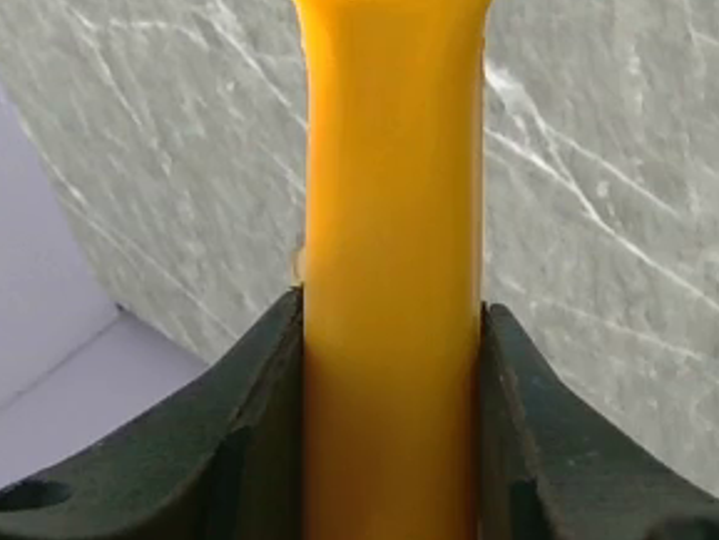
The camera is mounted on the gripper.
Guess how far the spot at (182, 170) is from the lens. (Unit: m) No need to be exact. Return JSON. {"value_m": 0.59}
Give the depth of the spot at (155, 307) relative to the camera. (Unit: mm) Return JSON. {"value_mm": 796}
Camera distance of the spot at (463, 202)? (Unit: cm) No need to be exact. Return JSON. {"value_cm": 12}
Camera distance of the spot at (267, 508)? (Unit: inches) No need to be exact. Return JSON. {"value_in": 4}
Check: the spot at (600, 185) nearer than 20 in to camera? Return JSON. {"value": true}
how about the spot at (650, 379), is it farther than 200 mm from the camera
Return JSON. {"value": true}
